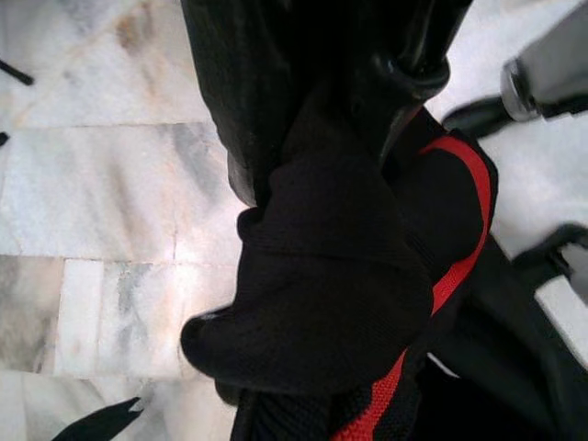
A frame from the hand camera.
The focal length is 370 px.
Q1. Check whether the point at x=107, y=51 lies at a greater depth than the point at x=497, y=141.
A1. Yes.

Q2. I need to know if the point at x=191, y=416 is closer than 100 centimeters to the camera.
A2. Yes.

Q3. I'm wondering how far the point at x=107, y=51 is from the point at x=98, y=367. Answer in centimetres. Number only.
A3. 74.3

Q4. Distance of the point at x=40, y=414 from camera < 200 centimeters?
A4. Yes.

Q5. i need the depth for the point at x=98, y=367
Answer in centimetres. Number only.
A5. 88.6

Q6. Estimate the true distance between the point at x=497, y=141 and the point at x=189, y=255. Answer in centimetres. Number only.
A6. 65.7

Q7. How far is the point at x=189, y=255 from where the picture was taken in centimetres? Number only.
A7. 82.0

